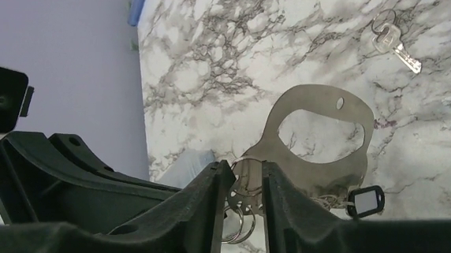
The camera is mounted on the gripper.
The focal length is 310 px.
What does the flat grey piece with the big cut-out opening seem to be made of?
It seems to be made of metal.

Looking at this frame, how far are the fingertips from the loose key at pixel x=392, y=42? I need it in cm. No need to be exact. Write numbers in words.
Nineteen centimetres.

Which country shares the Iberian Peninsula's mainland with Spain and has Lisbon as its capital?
That country is Portugal.

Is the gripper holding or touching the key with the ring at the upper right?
No, the key is lying well away from the gripper's fingers.

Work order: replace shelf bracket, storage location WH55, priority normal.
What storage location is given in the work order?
The storage location is WH55.

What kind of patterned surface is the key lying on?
The key is lying on a white surface with grey marble-like veins.

